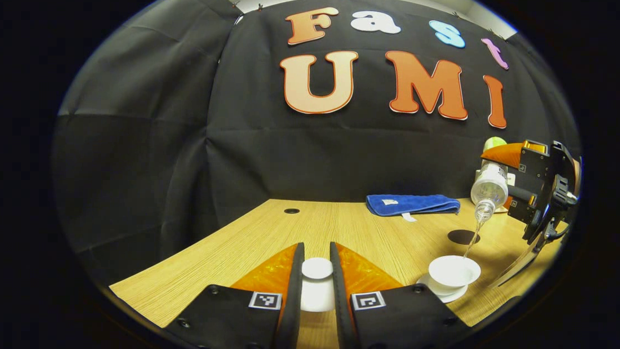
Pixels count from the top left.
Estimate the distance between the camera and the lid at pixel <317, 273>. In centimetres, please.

10.3

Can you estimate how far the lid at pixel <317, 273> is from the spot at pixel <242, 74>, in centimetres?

83.9

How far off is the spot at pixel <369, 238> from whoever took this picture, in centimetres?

41.0

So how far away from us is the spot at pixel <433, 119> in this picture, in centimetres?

56.2

